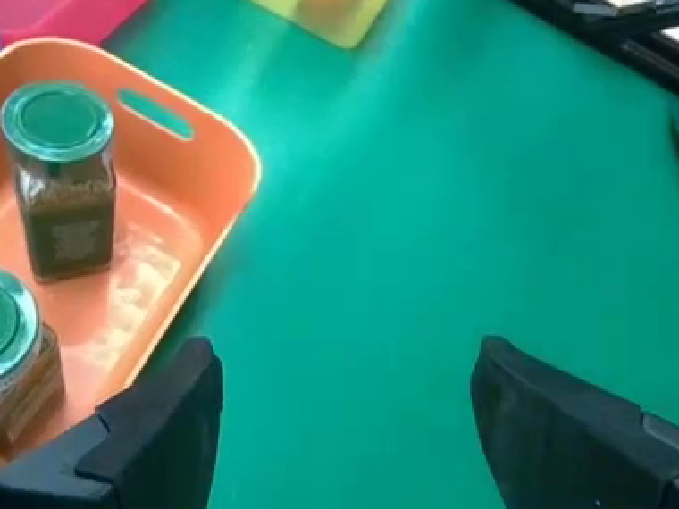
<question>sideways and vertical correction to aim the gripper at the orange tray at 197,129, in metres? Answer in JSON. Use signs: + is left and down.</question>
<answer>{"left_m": 0.063, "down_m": -0.019}</answer>
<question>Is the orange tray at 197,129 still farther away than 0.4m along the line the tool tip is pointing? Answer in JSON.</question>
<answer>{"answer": false}</answer>
